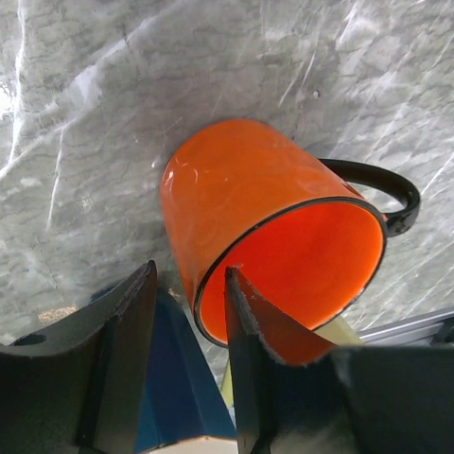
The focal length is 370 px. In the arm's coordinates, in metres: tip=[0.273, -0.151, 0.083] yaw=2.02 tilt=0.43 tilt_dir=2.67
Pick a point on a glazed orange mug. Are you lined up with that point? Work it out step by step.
Glazed orange mug: pixel (263, 218)
Going straight down, the gripper lands at: (190, 273)
Error right in the image ≈ 0.024 m
Error up in the image ≈ 0.029 m
Image right, in the arm's axes = (cos(yaw), sin(yaw)) = (cos(2.02), sin(2.02)) = (-0.434, 0.901)
Image up, in the arm's axes = (-sin(yaw), cos(yaw)) = (-0.901, -0.434)
Move = error right × image right + error up × image up = 0.024 × (-0.434, 0.901) + 0.029 × (-0.901, -0.434) = (-0.037, 0.009) m
Goal = tip + move = (0.273, -0.151) + (-0.037, 0.009) = (0.236, -0.142) m
Length of the move = √((-0.037)² + 0.009²) = 0.038 m
Lined up (within 0.02 m)? 0.038 ≥ 0.02, so no
